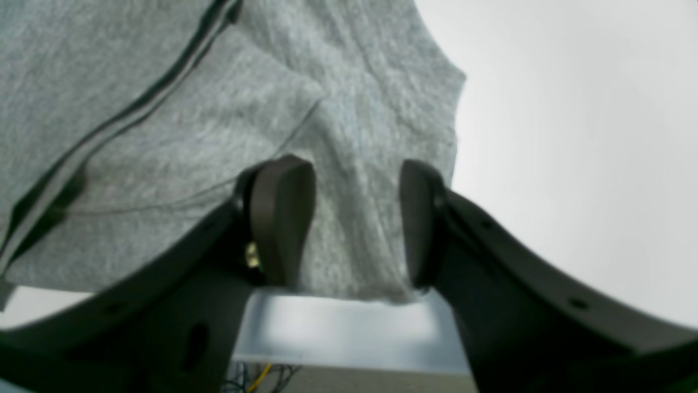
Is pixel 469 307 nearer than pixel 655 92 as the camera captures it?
Yes

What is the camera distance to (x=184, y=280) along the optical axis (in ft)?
0.211

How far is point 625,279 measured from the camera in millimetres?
138

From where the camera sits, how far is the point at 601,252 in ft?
0.458

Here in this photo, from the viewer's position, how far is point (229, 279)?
8.1cm

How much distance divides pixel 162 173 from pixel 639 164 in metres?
0.214

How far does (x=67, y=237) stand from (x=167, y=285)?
97mm

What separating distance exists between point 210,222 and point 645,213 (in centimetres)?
18.7

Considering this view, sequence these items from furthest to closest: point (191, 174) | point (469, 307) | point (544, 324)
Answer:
1. point (191, 174)
2. point (469, 307)
3. point (544, 324)

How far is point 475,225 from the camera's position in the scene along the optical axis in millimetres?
76

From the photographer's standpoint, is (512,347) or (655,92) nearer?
(512,347)

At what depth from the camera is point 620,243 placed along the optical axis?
13.9 cm

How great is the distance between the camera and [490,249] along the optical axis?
0.222 feet

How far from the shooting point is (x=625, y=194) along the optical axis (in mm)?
140

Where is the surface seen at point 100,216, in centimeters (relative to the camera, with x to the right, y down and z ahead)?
(-10.1, 0.8, 11.9)

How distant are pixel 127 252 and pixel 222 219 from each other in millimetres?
67

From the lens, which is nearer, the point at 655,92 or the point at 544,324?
the point at 544,324

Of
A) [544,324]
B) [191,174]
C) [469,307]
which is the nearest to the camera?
[544,324]

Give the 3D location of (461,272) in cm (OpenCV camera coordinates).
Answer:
(2.9, 2.0, 7.8)

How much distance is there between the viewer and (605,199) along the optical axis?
0.462ft

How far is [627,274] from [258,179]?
0.170 meters

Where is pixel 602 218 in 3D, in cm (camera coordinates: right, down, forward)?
(11.9, 1.0, 14.0)

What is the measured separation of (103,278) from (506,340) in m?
0.142
